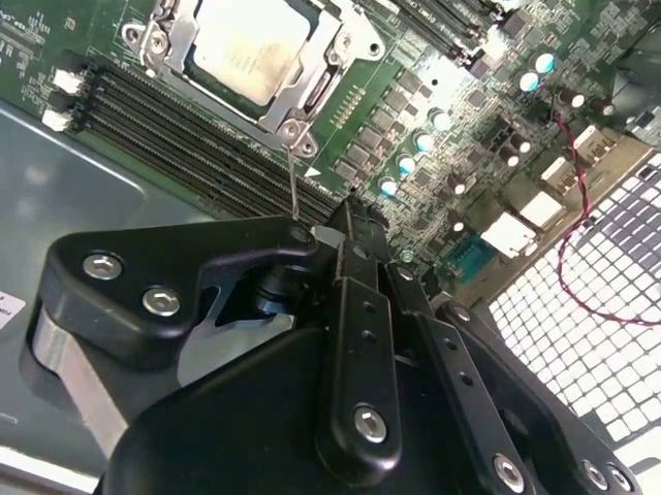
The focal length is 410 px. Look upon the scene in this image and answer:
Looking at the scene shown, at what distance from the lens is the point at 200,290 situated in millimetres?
78

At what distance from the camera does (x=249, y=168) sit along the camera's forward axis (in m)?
0.21

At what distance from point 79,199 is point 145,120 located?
0.184 ft

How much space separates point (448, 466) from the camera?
0.224 ft

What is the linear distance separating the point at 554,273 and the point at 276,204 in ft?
0.46

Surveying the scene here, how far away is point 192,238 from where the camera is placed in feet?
0.29

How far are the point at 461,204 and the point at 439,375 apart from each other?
15.6 centimetres

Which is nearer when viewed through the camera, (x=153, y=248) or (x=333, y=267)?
(x=153, y=248)

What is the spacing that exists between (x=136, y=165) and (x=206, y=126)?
45 mm

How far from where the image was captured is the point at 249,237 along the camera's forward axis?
0.10 metres

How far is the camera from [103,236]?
0.08 metres

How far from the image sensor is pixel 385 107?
0.20 metres

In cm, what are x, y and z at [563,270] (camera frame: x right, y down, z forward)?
(10.3, 1.1, 17.9)

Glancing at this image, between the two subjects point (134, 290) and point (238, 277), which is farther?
point (238, 277)

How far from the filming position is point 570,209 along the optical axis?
0.630ft

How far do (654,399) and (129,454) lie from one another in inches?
5.73

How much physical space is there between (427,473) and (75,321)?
62 mm

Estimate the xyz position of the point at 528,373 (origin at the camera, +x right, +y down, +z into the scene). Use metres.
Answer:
(0.050, 0.032, 0.101)

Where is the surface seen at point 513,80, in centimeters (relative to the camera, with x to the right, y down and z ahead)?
(8.6, -7.7, 18.9)

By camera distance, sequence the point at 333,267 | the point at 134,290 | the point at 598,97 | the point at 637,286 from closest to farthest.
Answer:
the point at 134,290 < the point at 333,267 < the point at 637,286 < the point at 598,97

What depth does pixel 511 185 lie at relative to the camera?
20.9cm

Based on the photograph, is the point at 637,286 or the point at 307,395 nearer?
the point at 307,395

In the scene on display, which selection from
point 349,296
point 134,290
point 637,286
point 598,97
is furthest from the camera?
point 598,97
